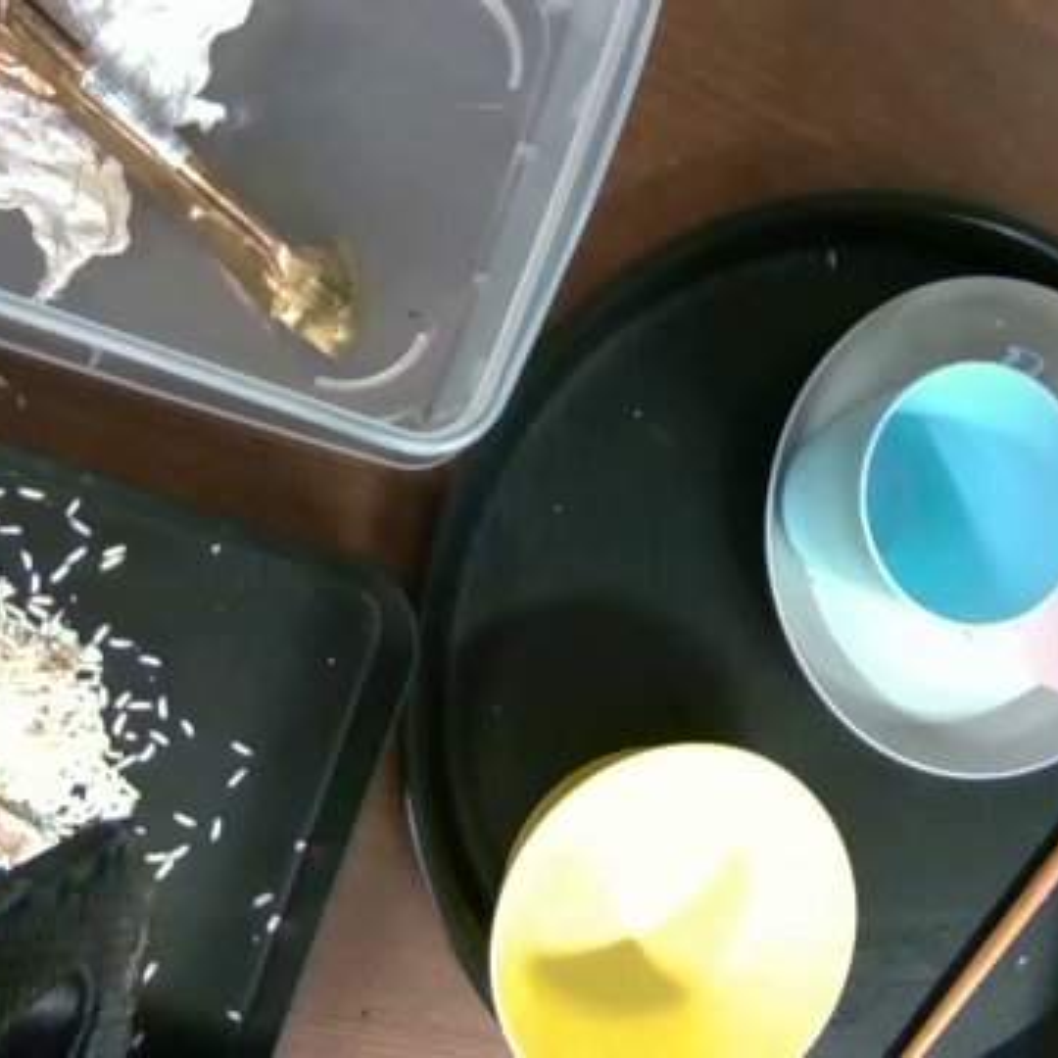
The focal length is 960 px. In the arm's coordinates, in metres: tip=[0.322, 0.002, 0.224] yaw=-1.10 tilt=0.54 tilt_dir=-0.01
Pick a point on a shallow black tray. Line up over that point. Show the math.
Shallow black tray: pixel (603, 636)
Going straight down, the gripper lands at: (436, 642)
Gap right in the picture ≈ 0.059 m
Gap up in the picture ≈ 0.000 m
Picture right, in the arm's axes = (cos(yaw), sin(yaw)) = (cos(-1.10), sin(-1.10)) = (0.454, -0.891)
Picture up, in the arm's axes = (-sin(yaw), cos(yaw)) = (0.891, 0.454)
Move = gap right × picture right + gap up × picture up = 0.059 × (0.454, -0.891) + 0.000 × (0.891, 0.454) = (0.027, -0.053) m
New position = tip + move = (0.322, 0.002) + (0.027, -0.053) = (0.349, -0.051) m
Length of the move = √(0.027² + (-0.053)²) = 0.059 m
Lined up before the move (within 0.02 m)? 0.059 ≥ 0.02, so no
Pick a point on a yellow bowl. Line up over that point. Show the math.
Yellow bowl: pixel (674, 909)
Going straight down, the gripper lands at: (436, 642)
Gap right in the picture ≈ 0.085 m
Gap up in the picture ≈ -0.098 m
Picture right, in the arm's axes = (cos(yaw), sin(yaw)) = (cos(-1.10), sin(-1.10)) = (0.454, -0.891)
Picture up, in the arm's axes = (-sin(yaw), cos(yaw)) = (0.891, 0.454)
Move = gap right × picture right + gap up × picture up = 0.085 × (0.454, -0.891) + (-0.098) × (0.891, 0.454) = (-0.049, -0.120) m
New position = tip + move = (0.322, 0.002) + (-0.049, -0.120) = (0.273, -0.118) m
Length of the move = √((-0.049)² + (-0.120)²) = 0.130 m
Lined up before the move (within 0.02 m)? 0.130 ≥ 0.02, so no
